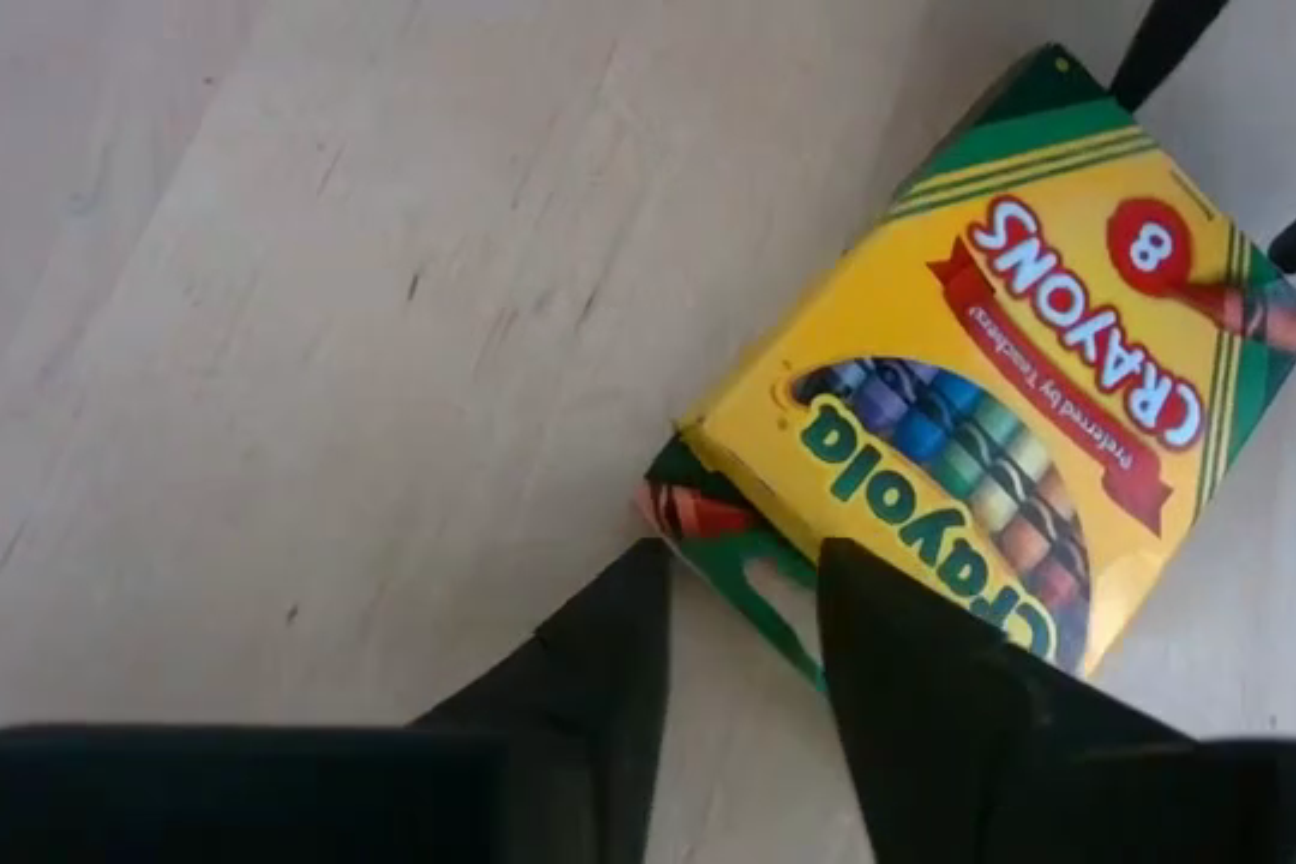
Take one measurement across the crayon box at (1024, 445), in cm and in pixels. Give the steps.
True span ~ 7.1 cm
Opposite edges: (836, 269), (1158, 571)
Span in pixels = sqrt((1158 - 836)**2 + (571 - 269)**2) = 441 px
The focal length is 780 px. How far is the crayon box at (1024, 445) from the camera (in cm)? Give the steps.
Distance from the camera = focal length * true span / span in pixels = 780 * 7.1 / 441 = 12.6 cm
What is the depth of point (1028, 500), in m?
0.117
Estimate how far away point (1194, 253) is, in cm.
13.2
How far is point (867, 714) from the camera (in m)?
0.085
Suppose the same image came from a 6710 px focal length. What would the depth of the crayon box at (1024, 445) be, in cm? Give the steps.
Distance from the camera = focal length * true span / span in pixels = 6710 * 7.1 / 441 = 108.0 cm
